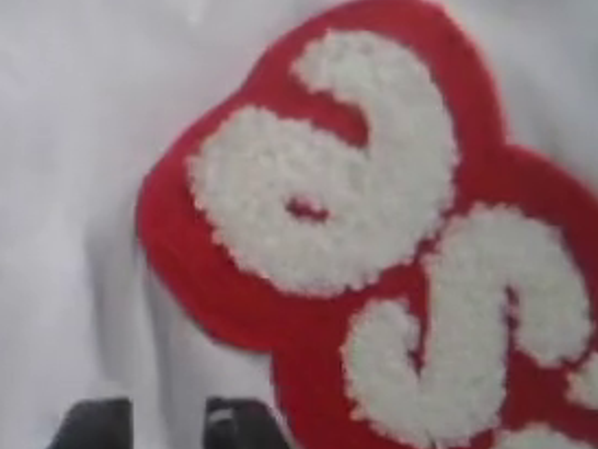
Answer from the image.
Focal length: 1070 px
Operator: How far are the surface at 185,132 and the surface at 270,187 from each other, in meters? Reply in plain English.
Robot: The Euclidean distance from the surface at 185,132 to the surface at 270,187 measures 0.019 meters.
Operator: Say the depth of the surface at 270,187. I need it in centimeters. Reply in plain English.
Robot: The camera sees the surface at 270,187 at a depth of 20.0 centimeters.
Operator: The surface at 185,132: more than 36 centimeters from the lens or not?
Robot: No
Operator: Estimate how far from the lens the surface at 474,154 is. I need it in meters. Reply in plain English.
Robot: The depth of the surface at 474,154 is 0.203 meters.
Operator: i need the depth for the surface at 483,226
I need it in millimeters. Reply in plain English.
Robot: The depth of the surface at 483,226 is 200 millimeters.
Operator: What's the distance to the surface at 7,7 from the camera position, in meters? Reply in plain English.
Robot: The distance between the lens and the surface at 7,7 is 0.202 meters.
